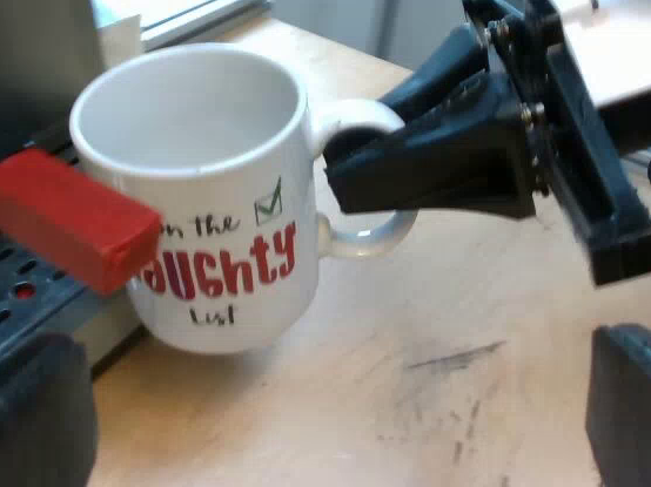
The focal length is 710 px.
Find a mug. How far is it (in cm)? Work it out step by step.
Position in the image: (195, 147)
Edges: (204, 43), (303, 311)
Size in pixels = √((303 - 204)² + (311 - 43)²) = 286 px
Real size ≈ 11.4 cm
Depth = focal length · real size / size in pixels = 710 · 11.4 / 286 = 28.3 cm
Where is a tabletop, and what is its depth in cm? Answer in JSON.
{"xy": [436, 323], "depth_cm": 43.6}
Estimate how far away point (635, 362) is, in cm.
10.2
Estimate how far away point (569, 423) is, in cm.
39.0
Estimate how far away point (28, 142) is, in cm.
20.0
